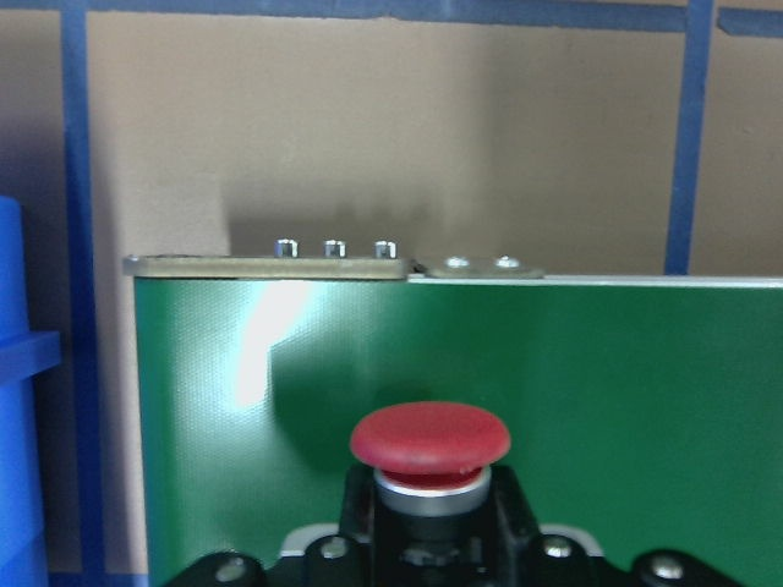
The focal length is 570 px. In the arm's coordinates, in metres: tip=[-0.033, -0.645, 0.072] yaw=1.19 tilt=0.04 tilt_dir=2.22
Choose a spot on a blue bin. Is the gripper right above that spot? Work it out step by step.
Blue bin: pixel (28, 354)
Where the gripper would land: (438, 499)
Gap right in the image ≈ -0.145 m
Gap up in the image ≈ 0.036 m
Image right, in the arm's axes = (cos(yaw), sin(yaw)) = (cos(1.19), sin(1.19)) = (0.372, 0.928)
Image up, in the arm's axes = (-sin(yaw), cos(yaw)) = (-0.928, 0.372)
Move = gap right × image right + gap up × image up = -0.145 × (0.372, 0.928) + 0.036 × (-0.928, 0.372) = (-0.087, -0.121) m
Goal = tip + move = (-0.033, -0.645) + (-0.087, -0.121) = (-0.120, -0.766) m
Length of the move = √((-0.087)² + (-0.121)²) = 0.149 m
Lined up (within 0.02 m)? 0.149 ≥ 0.02, so no
